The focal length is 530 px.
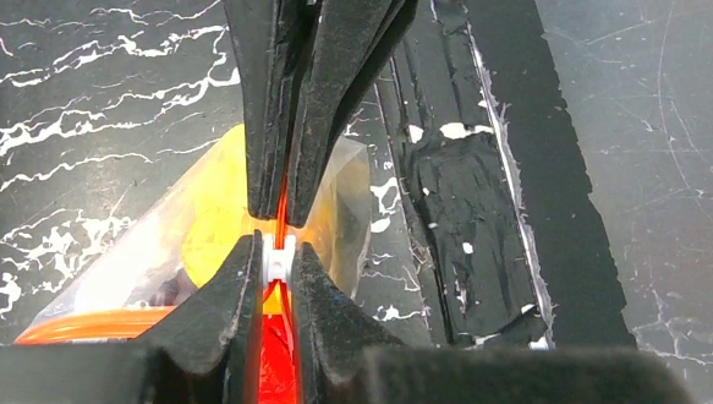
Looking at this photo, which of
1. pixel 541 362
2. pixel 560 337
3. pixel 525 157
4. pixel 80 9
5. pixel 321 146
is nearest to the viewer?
pixel 541 362

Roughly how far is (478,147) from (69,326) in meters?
0.33

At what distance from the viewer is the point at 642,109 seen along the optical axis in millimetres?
416

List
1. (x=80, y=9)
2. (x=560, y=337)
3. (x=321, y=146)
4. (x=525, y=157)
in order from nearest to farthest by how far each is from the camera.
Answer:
(x=321, y=146) → (x=560, y=337) → (x=525, y=157) → (x=80, y=9)

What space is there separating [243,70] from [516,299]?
0.32 metres

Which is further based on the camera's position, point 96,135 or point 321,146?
point 96,135

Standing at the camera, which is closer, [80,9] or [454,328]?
[454,328]

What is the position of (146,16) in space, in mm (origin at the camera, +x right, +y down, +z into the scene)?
(-184, -163, 439)

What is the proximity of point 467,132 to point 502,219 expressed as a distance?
0.07 m

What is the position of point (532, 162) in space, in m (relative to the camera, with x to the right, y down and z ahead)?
(0.127, -0.029, 0.406)

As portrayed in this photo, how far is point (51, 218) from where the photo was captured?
1.315ft

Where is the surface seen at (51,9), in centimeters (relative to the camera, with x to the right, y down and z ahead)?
(-27.7, -17.6, 44.3)

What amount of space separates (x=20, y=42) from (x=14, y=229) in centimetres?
17.3

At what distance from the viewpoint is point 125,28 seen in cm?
43.7

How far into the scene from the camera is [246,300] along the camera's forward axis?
0.327 feet

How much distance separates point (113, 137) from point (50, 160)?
0.06 metres

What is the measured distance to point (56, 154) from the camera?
413 millimetres

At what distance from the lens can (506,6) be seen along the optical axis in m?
0.43

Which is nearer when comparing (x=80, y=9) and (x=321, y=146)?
(x=321, y=146)

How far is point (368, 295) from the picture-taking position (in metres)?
0.39

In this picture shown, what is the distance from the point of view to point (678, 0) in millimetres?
435

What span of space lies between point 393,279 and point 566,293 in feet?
0.39

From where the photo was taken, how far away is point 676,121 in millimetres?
414
